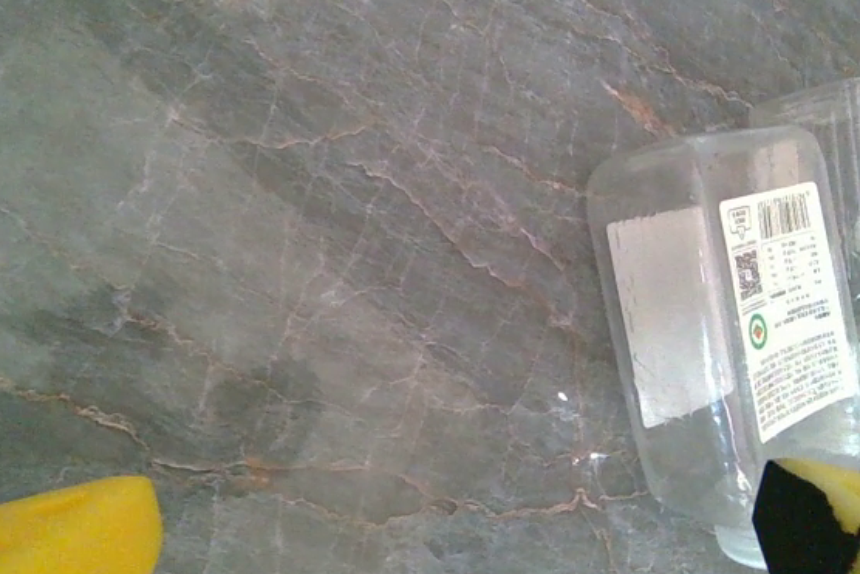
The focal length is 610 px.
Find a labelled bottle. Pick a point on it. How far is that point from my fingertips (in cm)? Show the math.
Where the fingertips would meet: pixel (454, 492), depth ≈ 9.4 cm
Labelled bottle: pixel (713, 226), depth ≈ 20.1 cm
Ahead = object depth − fingertip depth = 20.1 − 9.4 = 10.7 cm
Right of the fingertips ≈ 8.7 cm
Down from the fingertips ≈ -4.8 cm
Distance = √(ahead² + right² + down²) = √(10.7² + 8.7² + (-4.8)²) = 14.6 cm
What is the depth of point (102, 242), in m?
0.162
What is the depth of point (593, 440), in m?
0.237
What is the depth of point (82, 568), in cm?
8.0
